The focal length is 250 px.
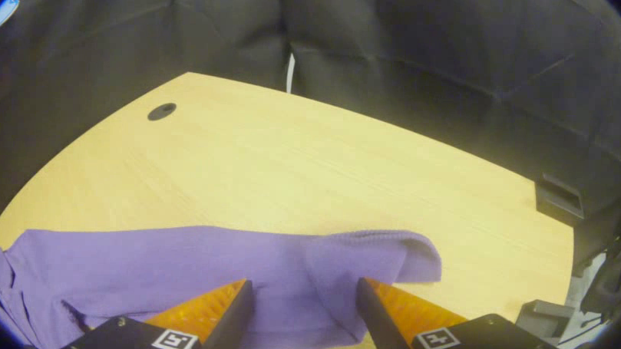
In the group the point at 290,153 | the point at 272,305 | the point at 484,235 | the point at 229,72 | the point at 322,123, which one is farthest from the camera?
the point at 229,72

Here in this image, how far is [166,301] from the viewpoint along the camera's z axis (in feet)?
0.44

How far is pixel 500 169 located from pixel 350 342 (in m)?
0.26

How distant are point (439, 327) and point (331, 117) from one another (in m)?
0.28

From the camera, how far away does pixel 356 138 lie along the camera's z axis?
273 millimetres

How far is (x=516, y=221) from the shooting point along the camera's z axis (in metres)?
0.18

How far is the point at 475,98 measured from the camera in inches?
15.79

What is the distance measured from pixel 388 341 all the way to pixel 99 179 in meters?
0.37

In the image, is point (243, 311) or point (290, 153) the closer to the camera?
point (243, 311)

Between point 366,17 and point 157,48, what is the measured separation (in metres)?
0.46

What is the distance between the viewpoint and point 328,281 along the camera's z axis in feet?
0.49

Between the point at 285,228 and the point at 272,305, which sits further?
the point at 285,228

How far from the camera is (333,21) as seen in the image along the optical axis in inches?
17.06

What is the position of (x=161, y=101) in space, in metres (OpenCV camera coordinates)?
(-0.283, -0.157, 0.389)

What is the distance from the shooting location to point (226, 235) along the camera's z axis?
0.585 feet

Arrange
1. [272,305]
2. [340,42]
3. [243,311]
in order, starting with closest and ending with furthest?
[243,311] < [272,305] < [340,42]

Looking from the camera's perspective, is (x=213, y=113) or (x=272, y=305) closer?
(x=272, y=305)

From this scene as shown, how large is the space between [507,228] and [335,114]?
0.25m

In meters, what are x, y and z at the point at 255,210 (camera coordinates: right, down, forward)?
(-0.047, 0.035, 0.206)

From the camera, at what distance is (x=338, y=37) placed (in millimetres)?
456

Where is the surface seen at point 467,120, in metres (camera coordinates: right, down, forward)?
(0.341, -0.131, 0.444)

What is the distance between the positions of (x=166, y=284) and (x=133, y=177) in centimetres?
17.4

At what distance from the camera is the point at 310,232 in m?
0.19
